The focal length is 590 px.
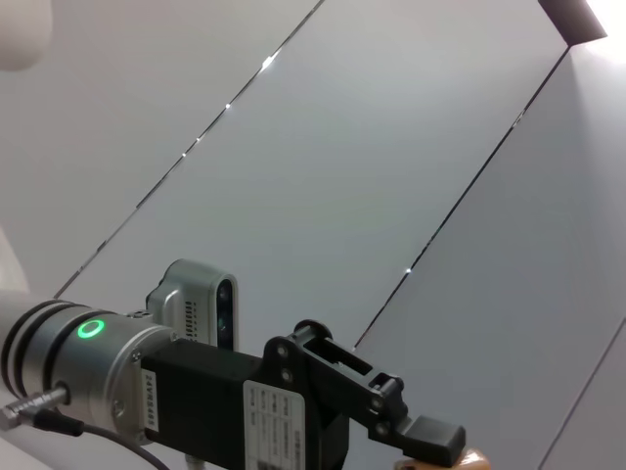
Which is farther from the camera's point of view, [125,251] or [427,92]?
[427,92]

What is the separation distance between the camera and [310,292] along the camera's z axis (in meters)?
0.896

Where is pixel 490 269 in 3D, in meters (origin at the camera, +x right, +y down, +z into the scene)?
(0.244, 0.048, 0.849)

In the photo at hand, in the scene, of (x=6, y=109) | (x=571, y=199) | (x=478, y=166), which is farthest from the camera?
(x=478, y=166)

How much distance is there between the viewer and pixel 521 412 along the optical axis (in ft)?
2.156

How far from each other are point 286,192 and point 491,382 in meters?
0.381

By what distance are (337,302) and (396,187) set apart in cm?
20.6

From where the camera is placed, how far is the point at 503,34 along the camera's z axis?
101.9cm

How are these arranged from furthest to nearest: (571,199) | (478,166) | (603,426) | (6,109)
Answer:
(478,166)
(571,199)
(6,109)
(603,426)

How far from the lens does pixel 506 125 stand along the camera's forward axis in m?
1.038

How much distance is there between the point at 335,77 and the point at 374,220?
0.743 ft

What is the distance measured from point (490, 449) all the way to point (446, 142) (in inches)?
20.13

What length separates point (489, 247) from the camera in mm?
882

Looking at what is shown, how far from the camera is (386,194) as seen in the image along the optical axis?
941mm

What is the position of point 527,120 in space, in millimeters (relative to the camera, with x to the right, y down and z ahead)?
(363, -202, 1042)

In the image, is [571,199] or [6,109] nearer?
[6,109]

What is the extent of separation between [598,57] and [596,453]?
71.7 centimetres

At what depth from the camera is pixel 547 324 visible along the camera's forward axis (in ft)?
2.345

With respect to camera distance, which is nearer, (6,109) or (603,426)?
(603,426)

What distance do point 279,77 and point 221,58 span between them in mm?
87

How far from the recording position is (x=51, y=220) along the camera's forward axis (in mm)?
727

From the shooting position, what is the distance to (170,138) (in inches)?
30.82

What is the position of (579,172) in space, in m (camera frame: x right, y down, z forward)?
(0.374, -0.091, 0.859)
